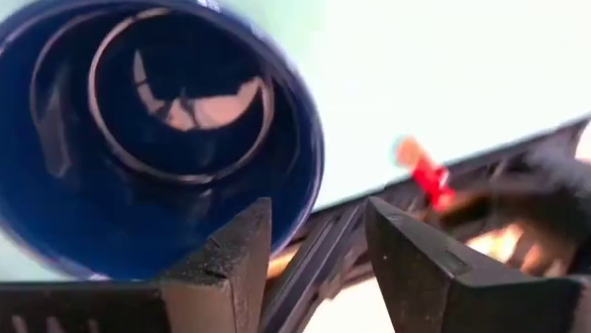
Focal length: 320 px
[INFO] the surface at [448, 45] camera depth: 180 millimetres
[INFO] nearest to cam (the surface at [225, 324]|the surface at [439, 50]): the surface at [225, 324]
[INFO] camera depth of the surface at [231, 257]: 65 millimetres
